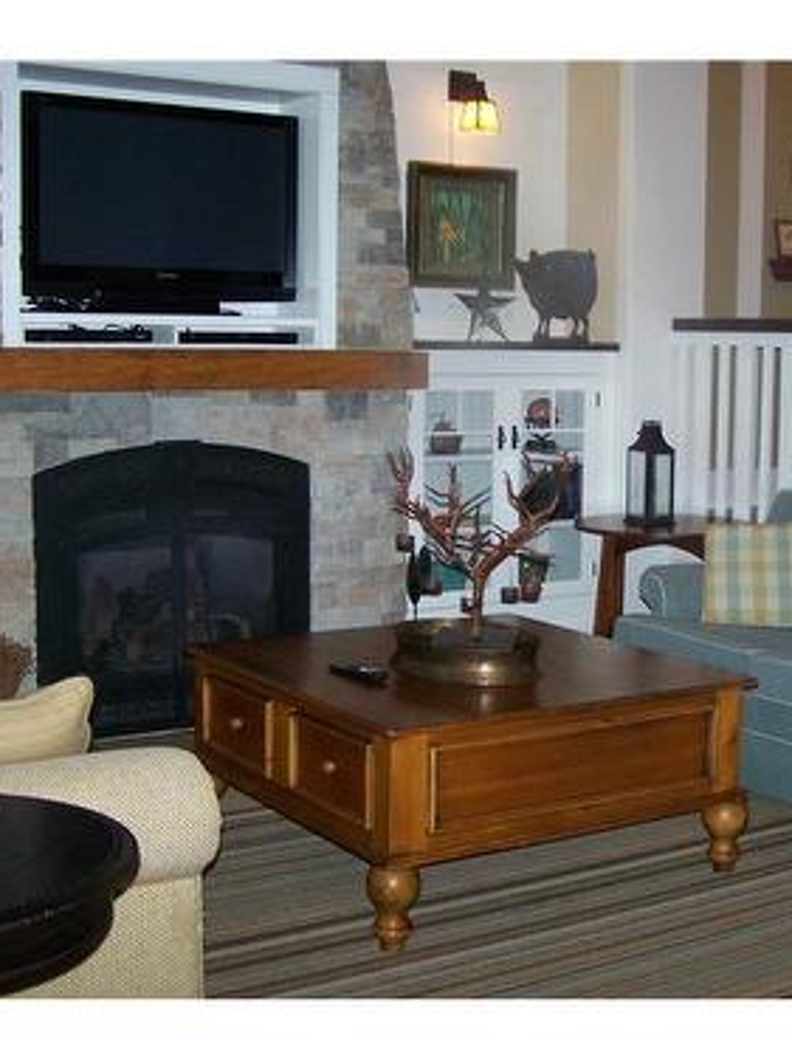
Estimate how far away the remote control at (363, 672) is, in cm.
427.7
